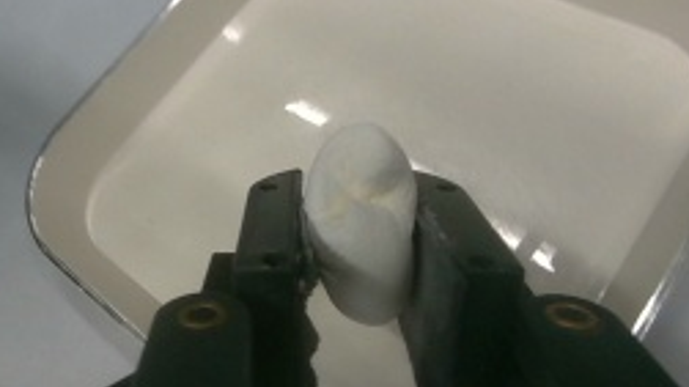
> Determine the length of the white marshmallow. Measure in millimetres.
Maybe 31 mm.
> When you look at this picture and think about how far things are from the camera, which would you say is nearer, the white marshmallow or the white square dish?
The white marshmallow is the nearer one.
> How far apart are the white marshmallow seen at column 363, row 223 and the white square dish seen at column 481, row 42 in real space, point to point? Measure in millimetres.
Straight line: 106 mm.
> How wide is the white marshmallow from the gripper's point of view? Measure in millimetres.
Around 16 mm, I'd say.
